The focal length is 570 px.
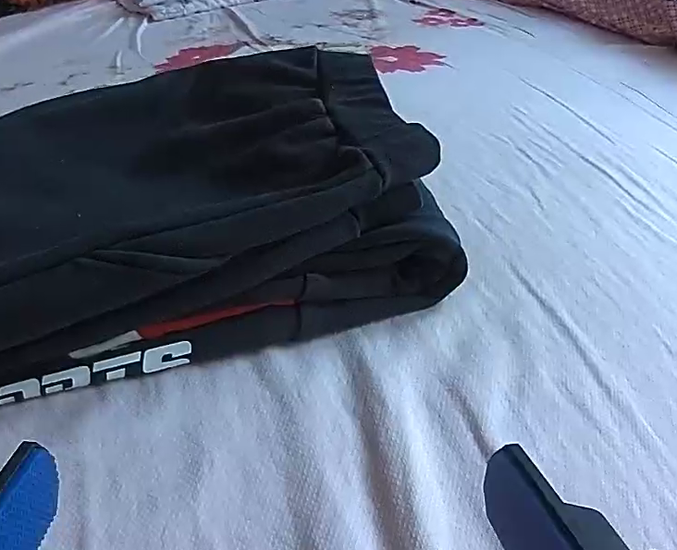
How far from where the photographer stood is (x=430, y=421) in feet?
0.775

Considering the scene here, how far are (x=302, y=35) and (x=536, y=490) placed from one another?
27.82 inches

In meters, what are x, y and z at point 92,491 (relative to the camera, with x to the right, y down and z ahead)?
(-0.099, 0.089, 0.206)

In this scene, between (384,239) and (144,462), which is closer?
(144,462)

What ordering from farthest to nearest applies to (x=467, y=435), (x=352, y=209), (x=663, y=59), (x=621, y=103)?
1. (x=663, y=59)
2. (x=621, y=103)
3. (x=352, y=209)
4. (x=467, y=435)

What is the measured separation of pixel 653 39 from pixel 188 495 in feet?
2.759

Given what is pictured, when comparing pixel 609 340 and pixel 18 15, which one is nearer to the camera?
pixel 609 340

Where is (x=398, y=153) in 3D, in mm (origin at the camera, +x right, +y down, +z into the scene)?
(30, -59, 272)

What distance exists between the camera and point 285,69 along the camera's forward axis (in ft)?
1.166

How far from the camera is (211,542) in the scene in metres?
0.191

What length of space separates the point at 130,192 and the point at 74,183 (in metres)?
0.039

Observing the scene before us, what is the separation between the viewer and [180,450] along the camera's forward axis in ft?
0.735

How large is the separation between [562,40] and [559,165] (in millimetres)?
391

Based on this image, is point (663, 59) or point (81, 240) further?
point (663, 59)

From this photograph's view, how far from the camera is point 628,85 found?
0.562 m

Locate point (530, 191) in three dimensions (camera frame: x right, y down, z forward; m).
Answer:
(0.133, -0.057, 0.375)

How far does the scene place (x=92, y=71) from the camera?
2.094ft

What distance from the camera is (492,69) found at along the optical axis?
22.69 inches

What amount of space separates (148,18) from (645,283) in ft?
2.879

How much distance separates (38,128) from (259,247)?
20.2 centimetres

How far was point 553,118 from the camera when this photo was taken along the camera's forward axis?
1.565ft

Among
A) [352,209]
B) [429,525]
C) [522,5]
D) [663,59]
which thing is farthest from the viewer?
[522,5]

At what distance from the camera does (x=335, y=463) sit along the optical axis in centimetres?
22.0
